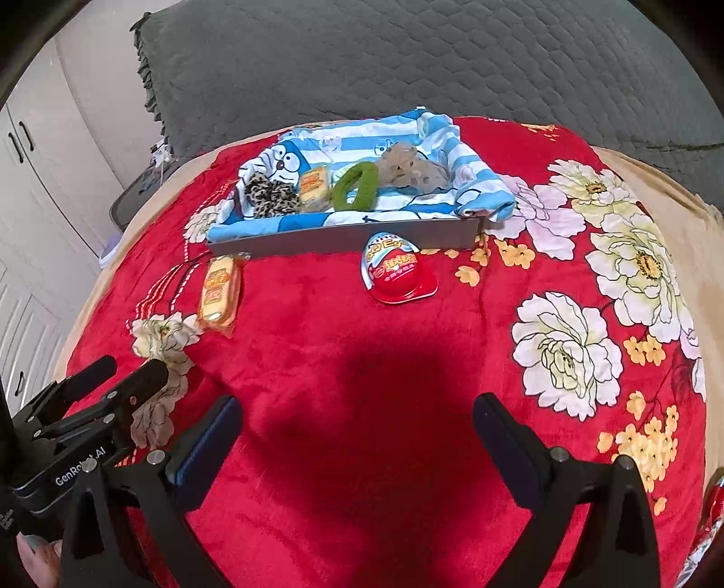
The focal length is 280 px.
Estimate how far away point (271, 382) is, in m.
0.211
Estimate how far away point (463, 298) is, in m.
0.219
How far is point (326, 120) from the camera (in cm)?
54.9
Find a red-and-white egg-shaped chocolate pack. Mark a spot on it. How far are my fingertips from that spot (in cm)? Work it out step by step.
Where the fingertips would meet: at (363, 392), depth ≈ 12.9 cm
Red-and-white egg-shaped chocolate pack: at (395, 269), depth ≈ 21.2 cm
Ahead = object depth - fingertip depth = 21.2 - 12.9 = 8.3 cm
Right of the fingertips ≈ 2.6 cm
Down from the fingertips ≈ -7.3 cm
Distance = √(ahead² + right² + down²) = √(8.3² + 2.6² + (-7.3)²) = 11.4 cm
